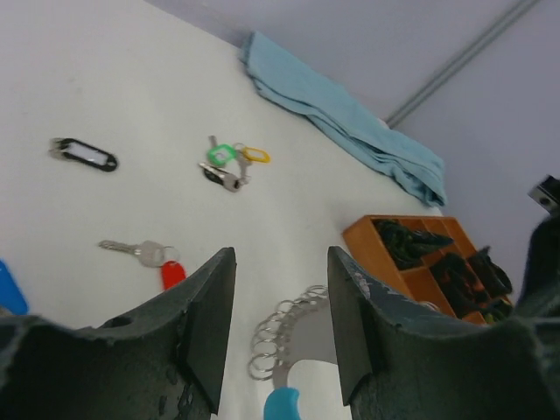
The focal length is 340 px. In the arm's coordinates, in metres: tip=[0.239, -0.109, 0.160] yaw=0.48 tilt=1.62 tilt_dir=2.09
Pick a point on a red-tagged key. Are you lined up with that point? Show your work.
Red-tagged key: at (173, 273)
Spot straight below the gripper: (150, 359)
Error right in the picture: about 0.000 m
Error up in the picture: about 0.070 m
Picture right, in the arm's axes = (cos(yaw), sin(yaw)) = (cos(0.48), sin(0.48)) = (0.887, 0.462)
Picture up, in the arm's axes = (-sin(yaw), cos(yaw)) = (-0.462, 0.887)
Move = error right * picture right + error up * picture up = 0.000 * (0.887, 0.462) + 0.070 * (-0.462, 0.887) = (-0.032, 0.062) m
Target = tip + move = (0.239, -0.109) + (-0.032, 0.062) = (0.207, -0.047) m
Distance to move = sqrt((-0.032)^2 + 0.062^2) = 0.070 m
Lined up (within 0.02 m)? 0.070 >= 0.02, so no
